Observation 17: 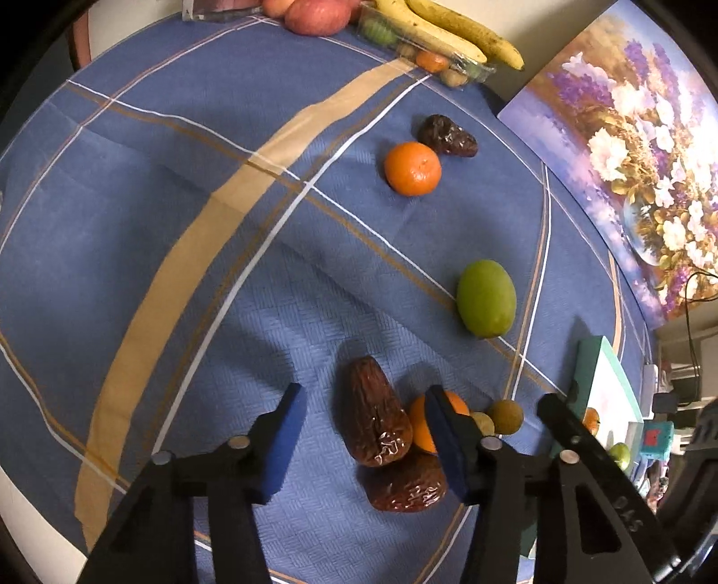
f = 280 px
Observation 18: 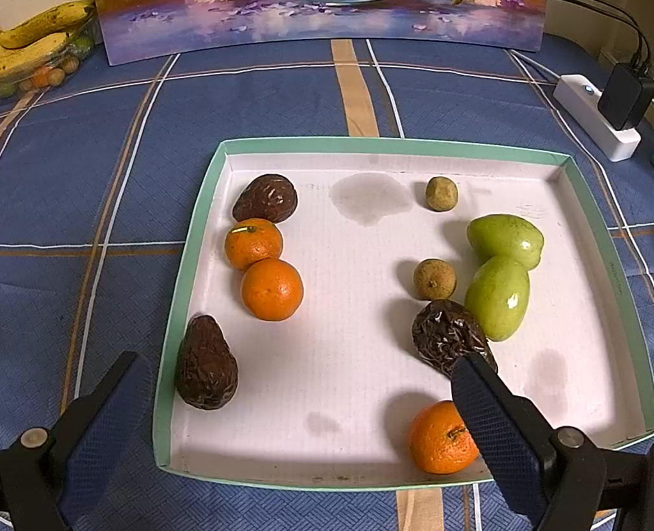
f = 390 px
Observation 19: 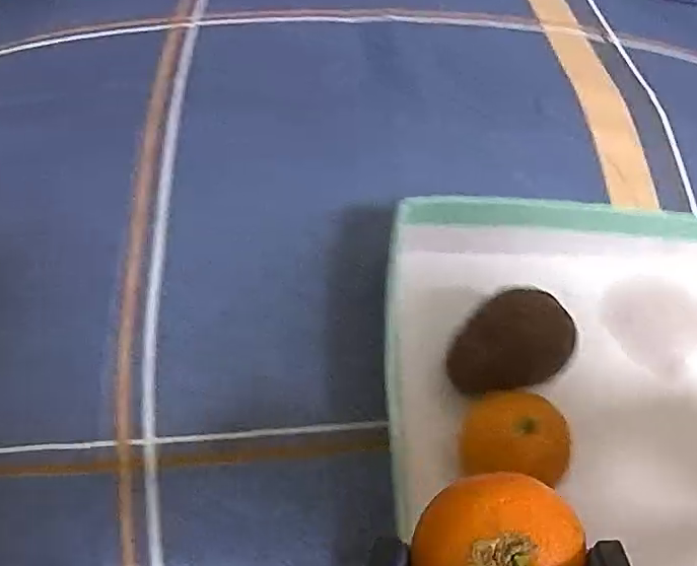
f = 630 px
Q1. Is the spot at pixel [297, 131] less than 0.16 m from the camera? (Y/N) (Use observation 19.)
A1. N

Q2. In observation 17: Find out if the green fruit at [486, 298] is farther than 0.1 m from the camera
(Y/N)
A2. Y

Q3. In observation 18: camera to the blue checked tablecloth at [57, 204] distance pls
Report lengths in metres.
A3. 0.280 m

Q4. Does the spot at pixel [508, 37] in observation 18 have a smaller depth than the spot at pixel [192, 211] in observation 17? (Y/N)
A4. N

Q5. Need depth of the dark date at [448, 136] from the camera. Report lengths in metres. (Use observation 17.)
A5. 0.178 m

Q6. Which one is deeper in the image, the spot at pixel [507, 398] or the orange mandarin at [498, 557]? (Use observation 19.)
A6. the spot at pixel [507, 398]

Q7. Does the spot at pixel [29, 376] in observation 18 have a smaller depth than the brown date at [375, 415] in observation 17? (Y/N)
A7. N

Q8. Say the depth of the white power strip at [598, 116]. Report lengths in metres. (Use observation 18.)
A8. 0.320 m

